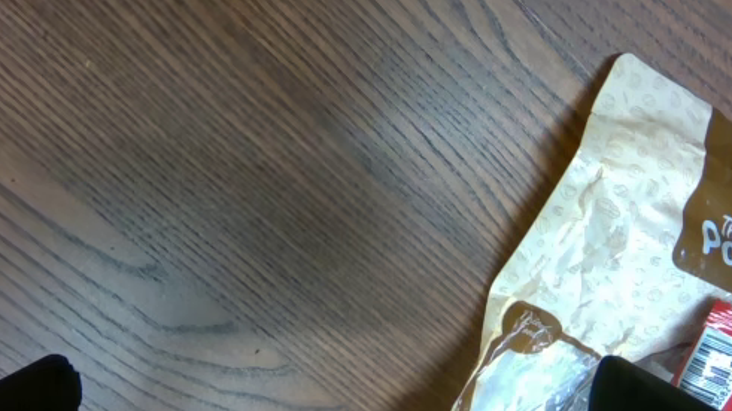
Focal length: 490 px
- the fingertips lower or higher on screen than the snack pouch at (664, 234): lower
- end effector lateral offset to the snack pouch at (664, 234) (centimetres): 11.9 right
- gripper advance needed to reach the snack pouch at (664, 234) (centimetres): 7.7
